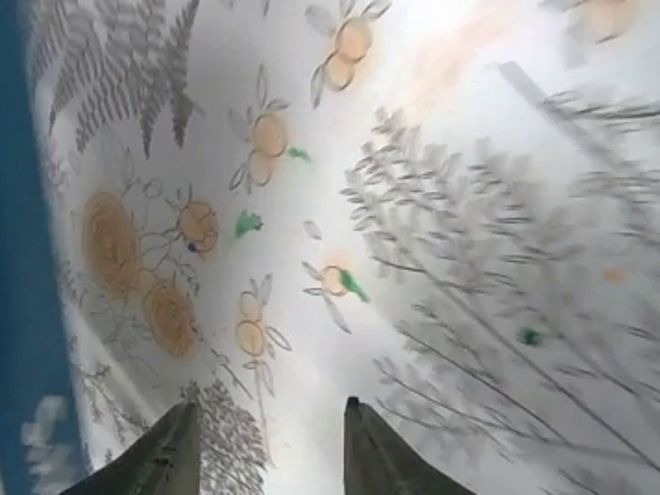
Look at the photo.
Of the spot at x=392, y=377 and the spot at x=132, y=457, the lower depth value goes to the spot at x=132, y=457.
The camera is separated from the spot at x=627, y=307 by 14 centimetres.
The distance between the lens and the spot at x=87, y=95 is 26 centimetres.
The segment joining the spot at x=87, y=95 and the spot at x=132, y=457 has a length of 18 centimetres.
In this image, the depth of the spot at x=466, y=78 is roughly 16 centimetres.
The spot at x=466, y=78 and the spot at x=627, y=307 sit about 6 centimetres from each other.
